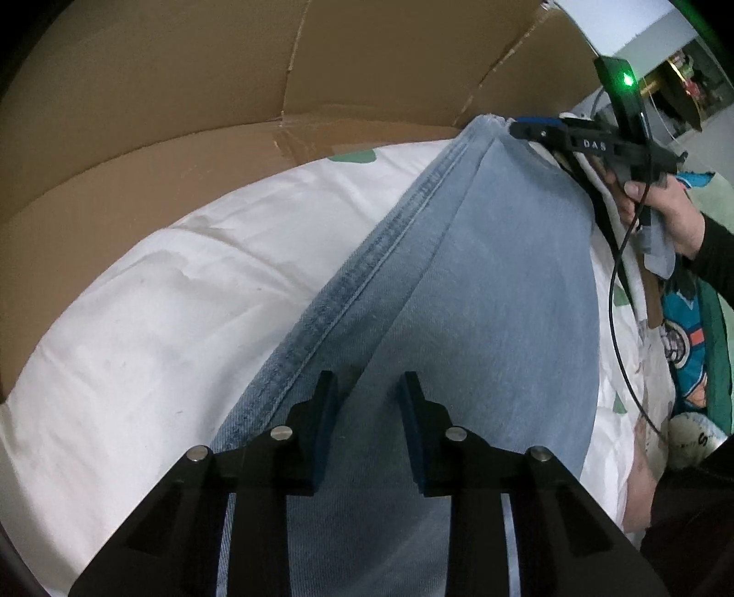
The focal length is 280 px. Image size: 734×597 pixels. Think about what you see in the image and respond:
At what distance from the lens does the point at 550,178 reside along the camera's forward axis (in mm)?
253

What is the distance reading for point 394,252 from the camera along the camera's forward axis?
0.143m

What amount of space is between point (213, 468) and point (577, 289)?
0.284 m

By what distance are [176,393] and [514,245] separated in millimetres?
226

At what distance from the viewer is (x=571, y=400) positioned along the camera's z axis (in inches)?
6.51

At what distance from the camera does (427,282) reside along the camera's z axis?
14.6 cm

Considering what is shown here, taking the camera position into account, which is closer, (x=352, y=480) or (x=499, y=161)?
(x=352, y=480)

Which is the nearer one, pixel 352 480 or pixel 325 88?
pixel 352 480

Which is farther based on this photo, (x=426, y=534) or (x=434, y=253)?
(x=434, y=253)

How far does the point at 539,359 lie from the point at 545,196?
184mm

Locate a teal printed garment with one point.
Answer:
[688,331]

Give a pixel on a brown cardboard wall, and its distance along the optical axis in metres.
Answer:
(230, 83), 0.129 metres

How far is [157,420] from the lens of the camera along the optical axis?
8.6cm

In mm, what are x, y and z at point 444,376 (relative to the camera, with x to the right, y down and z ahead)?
(37, 33, 133)

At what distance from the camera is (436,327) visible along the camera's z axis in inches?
5.53

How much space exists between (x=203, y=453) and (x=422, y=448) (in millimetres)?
64

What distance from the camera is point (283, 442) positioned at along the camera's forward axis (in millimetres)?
71

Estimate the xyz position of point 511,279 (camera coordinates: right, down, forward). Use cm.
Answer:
(9.7, -1.9, 17.4)

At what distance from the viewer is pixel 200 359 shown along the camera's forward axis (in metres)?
0.100

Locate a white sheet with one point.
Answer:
(152, 299)
